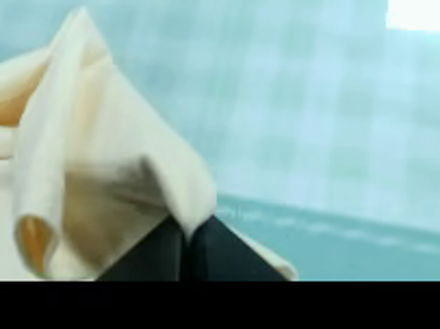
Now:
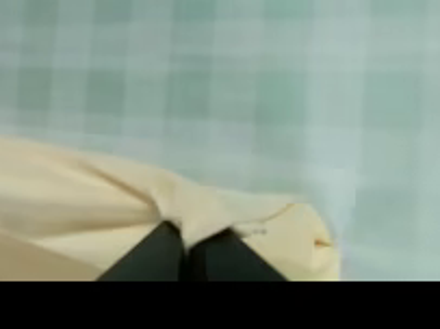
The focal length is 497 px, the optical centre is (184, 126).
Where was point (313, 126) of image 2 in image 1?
[309, 102]
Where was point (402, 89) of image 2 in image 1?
[367, 86]
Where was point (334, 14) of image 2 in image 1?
[328, 37]
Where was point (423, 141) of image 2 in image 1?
[379, 117]
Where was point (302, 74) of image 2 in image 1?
[305, 70]
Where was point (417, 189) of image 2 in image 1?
[374, 145]
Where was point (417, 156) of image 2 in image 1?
[375, 126]
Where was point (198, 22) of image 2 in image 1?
[236, 30]
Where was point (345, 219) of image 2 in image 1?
[327, 162]
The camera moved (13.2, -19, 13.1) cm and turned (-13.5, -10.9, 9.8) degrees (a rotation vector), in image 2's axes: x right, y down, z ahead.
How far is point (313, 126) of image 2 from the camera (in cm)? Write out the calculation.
Same point in image 1: (309, 102)
Lens distortion: small
With the camera's turn undone = (309, 102) rotated by (13.5, 10.9, -9.8) degrees = (407, -58)
Shift in y = -58 - 126 = -184 px
Pixels from centre = -58 - 126 = -184 px
Depth = (focal length * move down - pixels from centre * move ahead) / shift = (497 * (-19) - (-184) * 13.1) / (-184) = (-9443 - (-2410.4)) / (-184) = -7032.6 / (-184) = 38.2 cm
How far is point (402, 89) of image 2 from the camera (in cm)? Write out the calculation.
Same point in image 1: (367, 86)
Lens distortion: small
With the camera's turn undone = (367, 86) rotated by (13.5, 10.9, -9.8) degrees = (477, -92)
Shift in y = -92 - 89 = -181 px
Pixels from centre = -92 - 126 = -218 px
Depth = (focal length * move down - pixels from centre * move ahead) / shift = (497 * (-19) - (-218) * 13.1) / (-181) = (-9443 - (-2855.8)) / (-181) = -6587.2 / (-181) = 36.4 cm
